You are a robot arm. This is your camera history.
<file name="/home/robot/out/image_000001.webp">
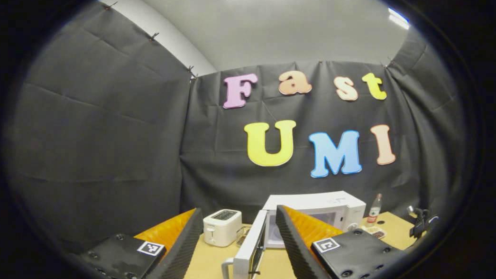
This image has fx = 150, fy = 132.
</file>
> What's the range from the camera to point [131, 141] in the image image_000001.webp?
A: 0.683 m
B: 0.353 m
A: 0.683 m
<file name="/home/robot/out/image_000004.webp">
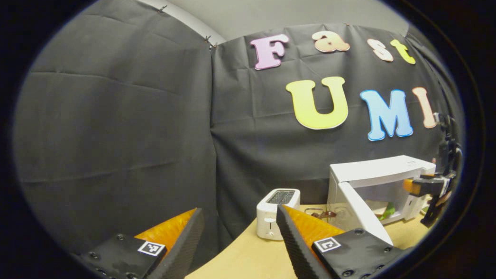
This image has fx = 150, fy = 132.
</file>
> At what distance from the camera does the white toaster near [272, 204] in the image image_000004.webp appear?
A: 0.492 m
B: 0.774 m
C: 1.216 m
A: 0.492 m
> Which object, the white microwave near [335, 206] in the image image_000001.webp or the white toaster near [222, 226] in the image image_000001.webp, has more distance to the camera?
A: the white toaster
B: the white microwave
A: the white toaster
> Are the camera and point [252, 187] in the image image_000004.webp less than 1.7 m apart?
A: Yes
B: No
A: Yes
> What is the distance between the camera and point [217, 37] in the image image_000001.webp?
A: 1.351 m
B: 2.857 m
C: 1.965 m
C: 1.965 m
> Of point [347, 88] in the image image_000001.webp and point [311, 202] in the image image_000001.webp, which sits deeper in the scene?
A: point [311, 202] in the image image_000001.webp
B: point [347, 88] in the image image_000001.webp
B: point [347, 88] in the image image_000001.webp
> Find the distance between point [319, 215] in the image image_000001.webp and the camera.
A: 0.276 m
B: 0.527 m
B: 0.527 m
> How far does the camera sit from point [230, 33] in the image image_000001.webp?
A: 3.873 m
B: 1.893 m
B: 1.893 m
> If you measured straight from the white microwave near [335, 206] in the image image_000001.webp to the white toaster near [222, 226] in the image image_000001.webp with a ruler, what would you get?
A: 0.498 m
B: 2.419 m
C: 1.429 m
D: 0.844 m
A: 0.498 m
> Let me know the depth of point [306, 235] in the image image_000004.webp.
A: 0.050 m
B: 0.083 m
B: 0.083 m
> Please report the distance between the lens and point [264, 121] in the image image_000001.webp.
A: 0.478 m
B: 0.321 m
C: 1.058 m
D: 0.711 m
C: 1.058 m
